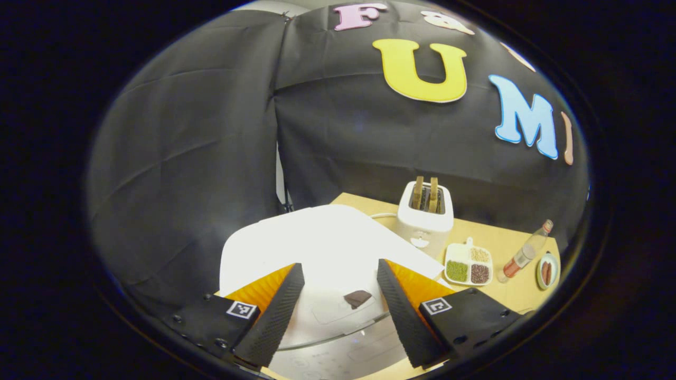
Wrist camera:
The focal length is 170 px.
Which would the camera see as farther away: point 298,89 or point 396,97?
point 298,89
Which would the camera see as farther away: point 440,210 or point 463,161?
point 463,161
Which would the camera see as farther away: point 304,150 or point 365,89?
point 304,150
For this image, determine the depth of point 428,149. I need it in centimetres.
50.8 cm
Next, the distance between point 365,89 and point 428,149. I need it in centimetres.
33.4 cm
